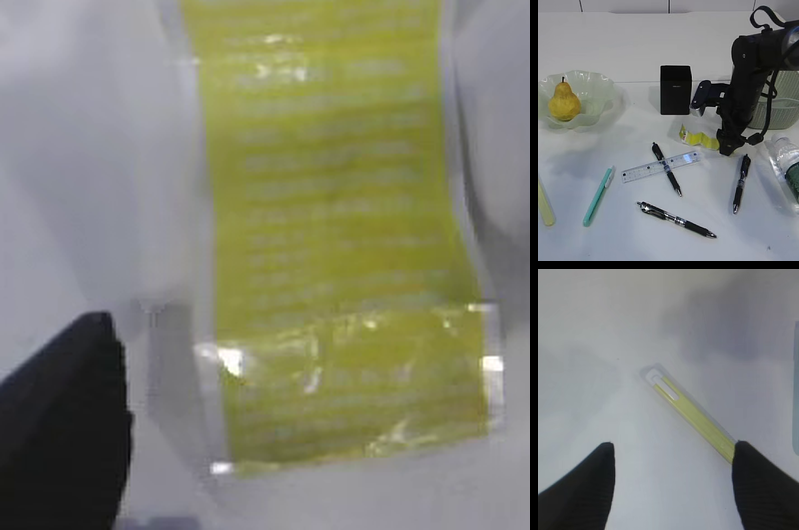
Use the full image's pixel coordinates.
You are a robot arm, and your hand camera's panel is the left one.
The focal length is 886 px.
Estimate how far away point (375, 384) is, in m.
0.11
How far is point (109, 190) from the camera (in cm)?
12.4
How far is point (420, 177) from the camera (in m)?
0.12
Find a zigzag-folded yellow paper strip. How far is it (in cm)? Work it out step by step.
Location: (326, 167)
Edges: (203, 110), (440, 84)
Apparent size = sqrt((440 - 203)**2 + (110 - 84)**2) = 238 px
True size ~ 3.3 cm
Distance from the camera = focal length * true size / apparent size = 886 * 3.3 / 238 = 12.3 cm
